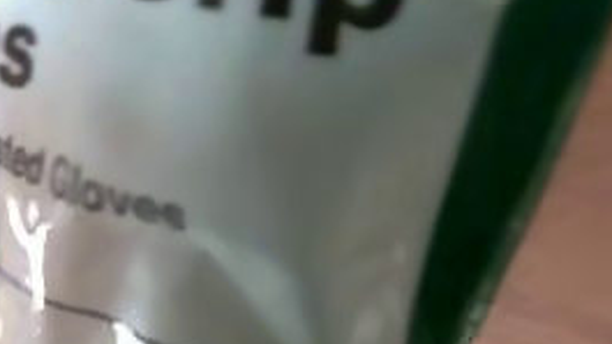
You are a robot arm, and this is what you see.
From where the picture was taken, the surface at (x=402, y=301) is about 7 cm away.
In camera coordinates, the surface at (x=324, y=255) has a depth of 6 cm.
The z-distance from the camera to the surface at (x=601, y=285) is 33 cm.
The surface at (x=40, y=1) is at a depth of 7 cm.
The range from the camera to the surface at (x=21, y=105) is 7 cm.
